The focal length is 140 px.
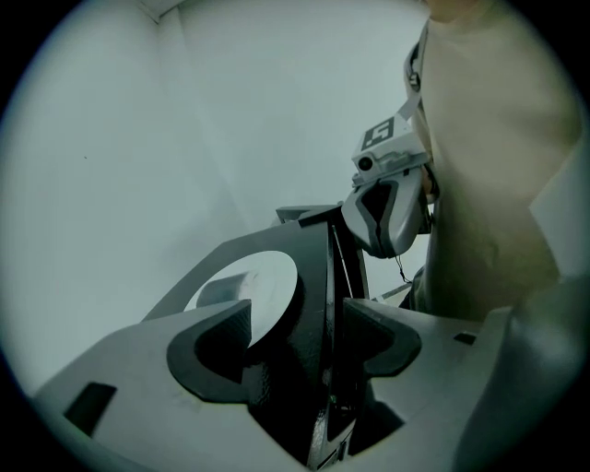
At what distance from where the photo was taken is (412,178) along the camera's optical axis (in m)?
0.10

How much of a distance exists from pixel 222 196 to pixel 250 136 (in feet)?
0.96

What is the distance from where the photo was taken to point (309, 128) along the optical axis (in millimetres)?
534

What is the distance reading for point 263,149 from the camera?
21.56 inches

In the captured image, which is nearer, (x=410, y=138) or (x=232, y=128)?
(x=410, y=138)

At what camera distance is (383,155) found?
13.1 centimetres

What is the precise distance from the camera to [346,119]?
52.6 centimetres

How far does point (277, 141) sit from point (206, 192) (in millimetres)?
379

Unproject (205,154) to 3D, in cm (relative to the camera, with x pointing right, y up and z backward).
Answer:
(-40.6, 34.8, -49.5)

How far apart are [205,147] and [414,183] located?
2.373 feet

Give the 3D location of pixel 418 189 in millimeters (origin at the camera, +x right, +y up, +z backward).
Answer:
(96, 36, -89)

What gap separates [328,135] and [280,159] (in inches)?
9.72

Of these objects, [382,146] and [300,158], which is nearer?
[382,146]

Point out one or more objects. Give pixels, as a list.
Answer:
- plate (263, 277)

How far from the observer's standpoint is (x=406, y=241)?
0.258 feet

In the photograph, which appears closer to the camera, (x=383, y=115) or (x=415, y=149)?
(x=415, y=149)

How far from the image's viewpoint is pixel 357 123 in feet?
1.74

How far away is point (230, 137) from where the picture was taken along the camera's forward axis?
0.50 meters
